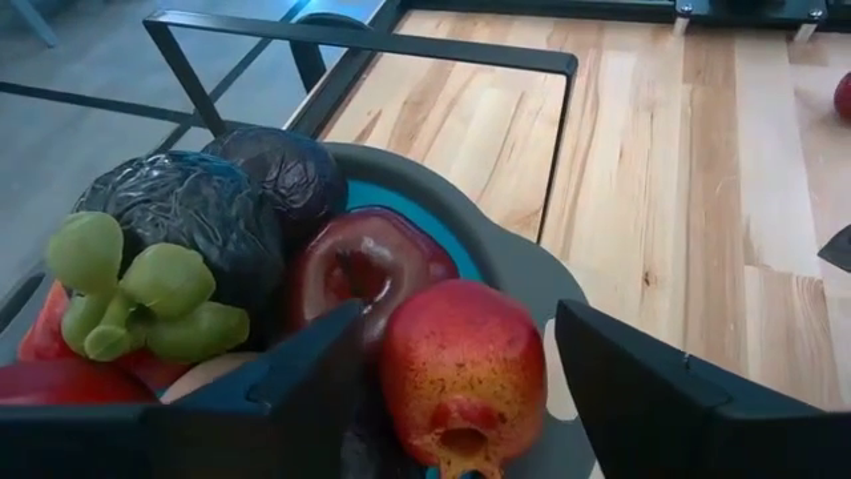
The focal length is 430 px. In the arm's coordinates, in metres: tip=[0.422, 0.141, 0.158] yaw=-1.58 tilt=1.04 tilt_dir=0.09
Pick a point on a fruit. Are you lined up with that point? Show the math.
Fruit: pixel (462, 351)
Going straight down, the gripper lands at: (468, 319)
Error right in the picture ≈ -0.002 m
Error up in the picture ≈ -0.012 m
Picture right, in the arm's axes = (cos(yaw), sin(yaw)) = (cos(-1.58), sin(-1.58)) = (-0.009, -1.000)
Picture up, in the arm's axes = (-sin(yaw), cos(yaw)) = (1.000, -0.009)
Move = error right × picture right + error up × picture up = -0.002 × (-0.009, -1.000) + (-0.012) × (1.000, -0.009) = (-0.012, 0.002) m
Target = tip + move = (0.422, 0.141) + (-0.012, 0.002) = (0.410, 0.143) m
Distance to move = √((-0.012)² + 0.002²) = 0.012 m
Lined up (within 0.02 m)? 0.012 < 0.02, so yes
